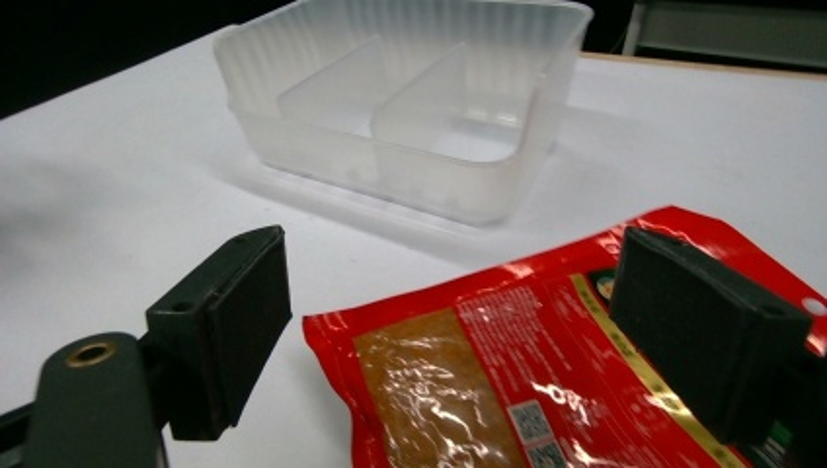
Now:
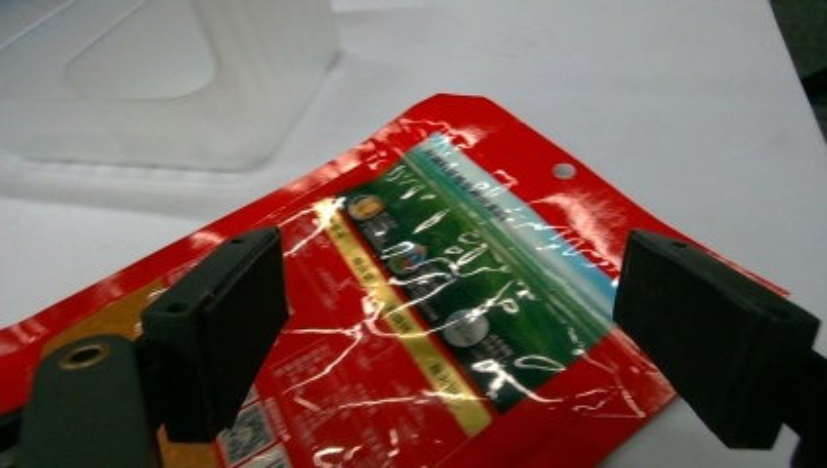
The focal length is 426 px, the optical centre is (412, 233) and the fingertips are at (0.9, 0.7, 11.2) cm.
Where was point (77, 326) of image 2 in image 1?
[381, 330]
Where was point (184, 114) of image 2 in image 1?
[469, 174]
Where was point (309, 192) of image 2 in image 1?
[562, 264]
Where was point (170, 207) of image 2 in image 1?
[412, 241]
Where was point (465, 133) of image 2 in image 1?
[706, 248]
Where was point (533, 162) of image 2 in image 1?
[781, 291]
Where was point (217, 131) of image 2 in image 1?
[485, 193]
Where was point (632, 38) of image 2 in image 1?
out of view
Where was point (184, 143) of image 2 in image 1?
[440, 192]
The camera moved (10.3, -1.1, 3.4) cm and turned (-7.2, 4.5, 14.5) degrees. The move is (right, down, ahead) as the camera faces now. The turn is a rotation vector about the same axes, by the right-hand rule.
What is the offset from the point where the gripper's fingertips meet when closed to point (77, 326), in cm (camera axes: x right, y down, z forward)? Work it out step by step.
Same point in image 1: (381, 330)
Lens distortion: small
With the camera's turn undone = (381, 330) rotated by (7.2, -4.5, -14.5) degrees = (367, 285)
Parallax in x = 367 − 77 = 290 px
Pixels from centre = 367 − 412 = -45 px
Depth = (focal length × move right − pixels from centre × move ahead) / parallax = (426 × 10.3 − (-45) × 3.4) / 290 = (4387.8 − (-153)) / 290 = 4540.8 / 290 = 15.7 cm
Right of the camera ≈ -12.5 cm
Down from the camera ≈ 3.5 cm
From the fingertips = (right, down, depth) − fingertips = (-12.5, 3.5, 15.7) − (0.9, 0.7, 11.2) = (-13.4, 2.8, 4.5) cm
Is that point where the fingertips would close? no
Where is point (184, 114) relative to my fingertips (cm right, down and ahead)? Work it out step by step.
Same point in image 1: (469, 174)
Lens distortion: small
With the camera's turn undone = (469, 174) rotated by (7.2, -4.5, -14.5) degrees = (413, 111)
Parallax in x = 413 − 184 = 229 px
Pixels from centre = 413 − 412 = 1 px
Depth = (focal length × move right − pixels from centre × move ahead) / parallax = (426 × 10.3 − 1 × 3.4) / 229 = (4387.8 − 3.4) / 229 = 4384.4 / 229 = 19.1 cm
Right of the camera = (x − centre x) × depth / focal length = (184 − 412) × 19.1 / 426 = -10.2 cm
Down from the camera = (y − centre y) × depth / focal length = (114 − 233) × 19.1 / 426 = -5.3 cm
From the fingertips = (right, down, depth) − fingertips = (-10.2, -5.3, 19.1) − (0.9, 0.7, 11.2) = (-11.1, -6.0, 7.9) cm
Is that point where the fingertips would close? no
